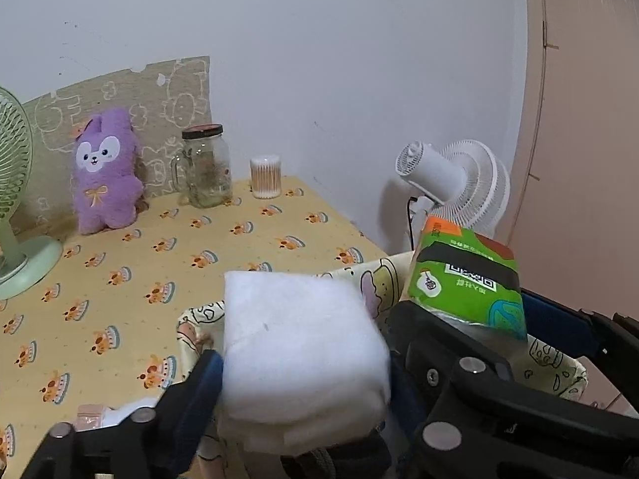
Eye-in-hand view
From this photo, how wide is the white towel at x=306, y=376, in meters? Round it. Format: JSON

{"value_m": 0.06}

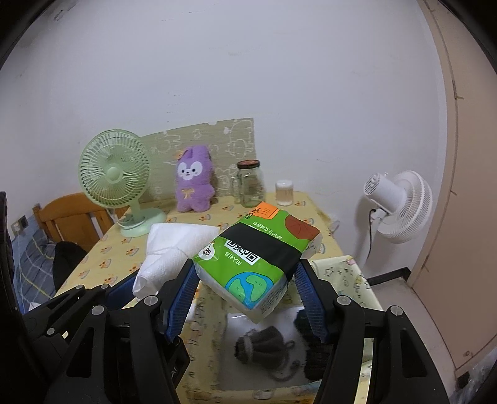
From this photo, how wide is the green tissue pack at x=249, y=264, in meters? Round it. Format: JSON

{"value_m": 0.05}

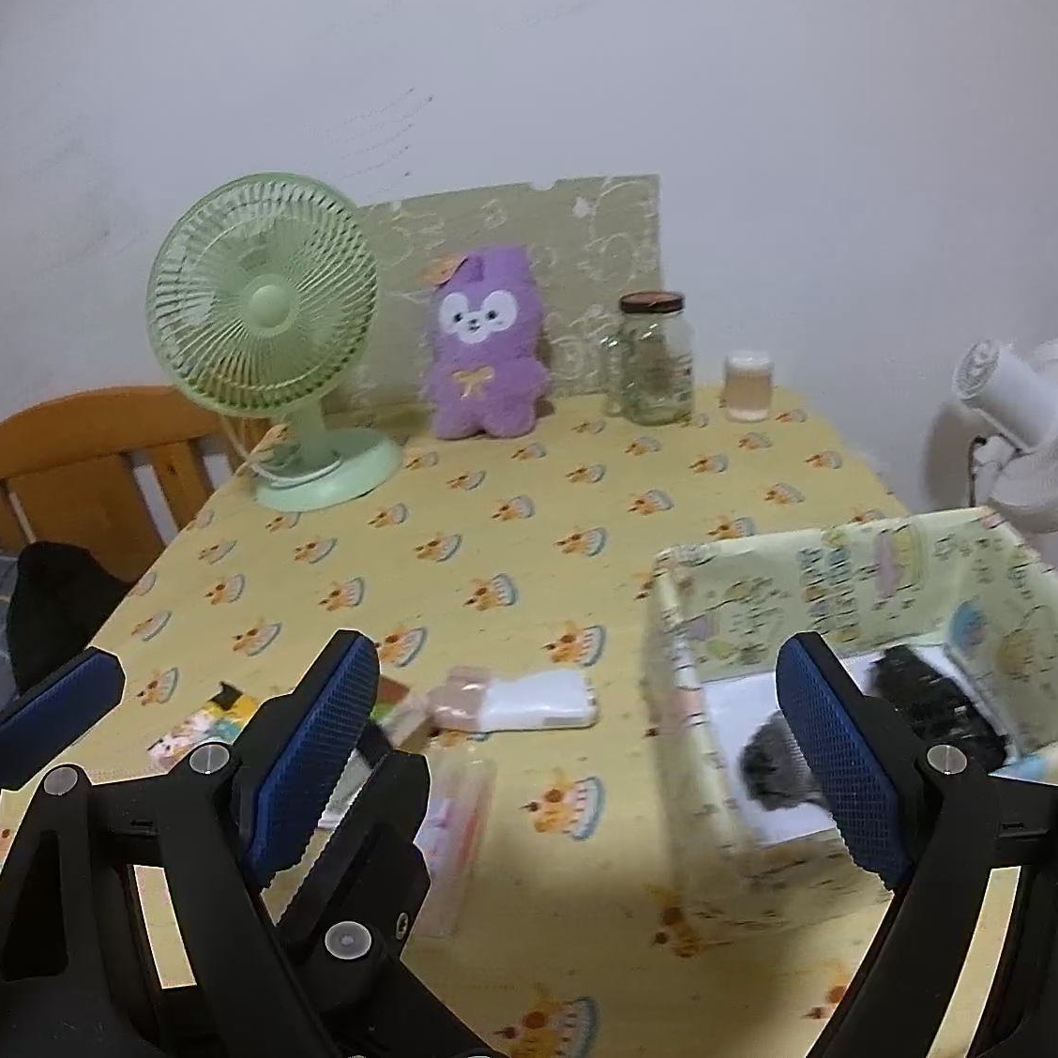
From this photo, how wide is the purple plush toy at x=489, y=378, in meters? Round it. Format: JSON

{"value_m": 0.12}

